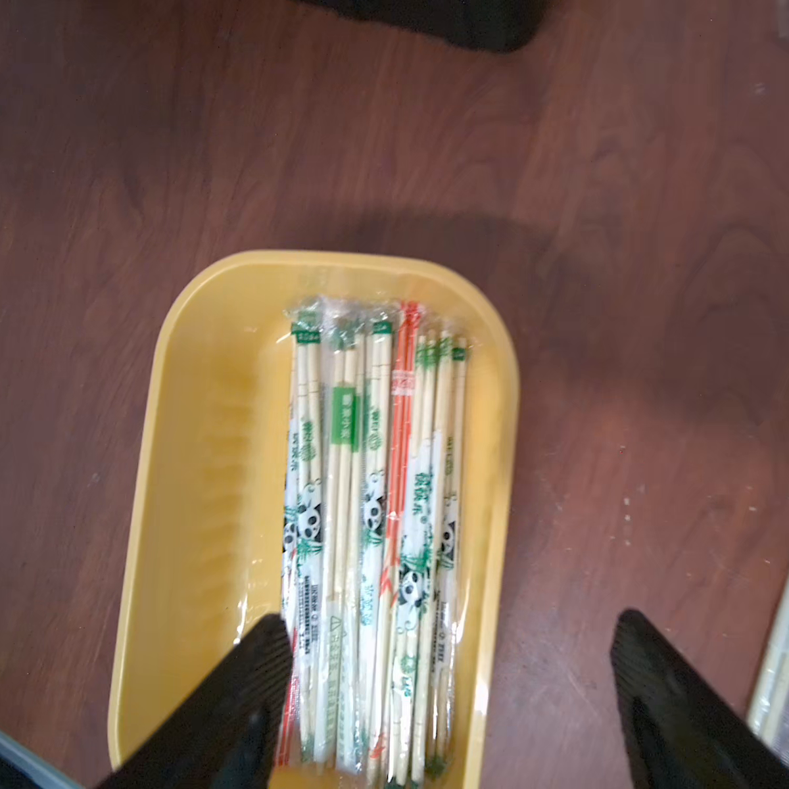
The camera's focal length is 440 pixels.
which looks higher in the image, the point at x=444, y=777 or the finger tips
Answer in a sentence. In the image, the finger tips appear higher than the point at x=444, y=777.
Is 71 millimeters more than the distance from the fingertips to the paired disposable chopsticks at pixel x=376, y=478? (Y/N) N.
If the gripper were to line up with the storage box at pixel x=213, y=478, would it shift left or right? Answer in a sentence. Horizontally, the storage box at pixel x=213, y=478 is offset from the gripper to the left.
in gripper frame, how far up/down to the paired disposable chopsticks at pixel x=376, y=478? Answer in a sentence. The gripper's vertical error to the paired disposable chopsticks at pixel x=376, y=478, expressed in its own frame, is 5 centimeters down.
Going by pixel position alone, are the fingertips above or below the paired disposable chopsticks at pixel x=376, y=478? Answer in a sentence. The fingertips appear below the paired disposable chopsticks at pixel x=376, y=478 in the photo.
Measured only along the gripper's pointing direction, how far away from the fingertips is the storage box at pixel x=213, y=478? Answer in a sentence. Along the gripper's pointing direction, the storage box at pixel x=213, y=478 lies ahead of the fingertips by 13 centimeters.
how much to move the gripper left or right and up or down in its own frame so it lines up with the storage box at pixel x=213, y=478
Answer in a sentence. Aligning the claw with the storage box at pixel x=213, y=478 in the gripper's frame takes 13 centimeters left and 6 centimeters down.
